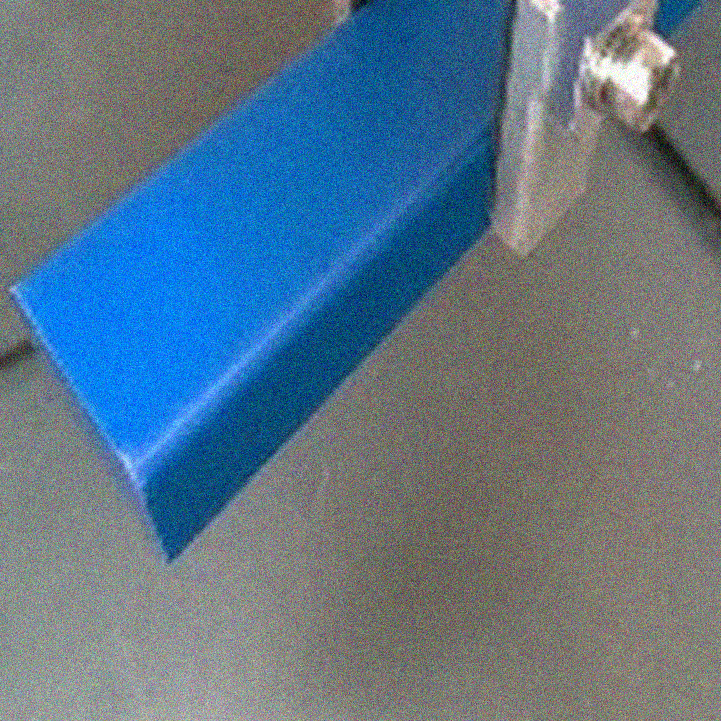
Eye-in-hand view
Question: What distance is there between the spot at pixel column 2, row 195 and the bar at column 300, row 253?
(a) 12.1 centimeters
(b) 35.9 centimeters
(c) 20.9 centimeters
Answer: c

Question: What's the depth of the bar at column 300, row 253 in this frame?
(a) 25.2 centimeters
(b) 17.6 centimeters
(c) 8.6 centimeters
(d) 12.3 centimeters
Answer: d

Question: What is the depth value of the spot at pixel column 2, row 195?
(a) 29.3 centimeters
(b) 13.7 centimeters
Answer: a

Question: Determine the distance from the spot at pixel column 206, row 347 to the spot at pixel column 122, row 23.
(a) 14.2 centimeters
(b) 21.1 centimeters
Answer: b

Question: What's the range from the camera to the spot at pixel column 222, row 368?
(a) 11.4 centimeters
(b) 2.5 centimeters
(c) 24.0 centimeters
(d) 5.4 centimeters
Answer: a

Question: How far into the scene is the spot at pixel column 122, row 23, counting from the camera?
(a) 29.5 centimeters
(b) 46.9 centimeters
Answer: a

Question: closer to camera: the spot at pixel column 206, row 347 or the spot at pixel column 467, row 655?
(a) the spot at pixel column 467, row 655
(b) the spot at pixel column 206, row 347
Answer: b

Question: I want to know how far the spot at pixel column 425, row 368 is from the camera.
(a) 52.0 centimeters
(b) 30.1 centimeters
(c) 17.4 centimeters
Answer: b

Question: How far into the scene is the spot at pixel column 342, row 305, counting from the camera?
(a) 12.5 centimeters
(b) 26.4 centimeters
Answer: a

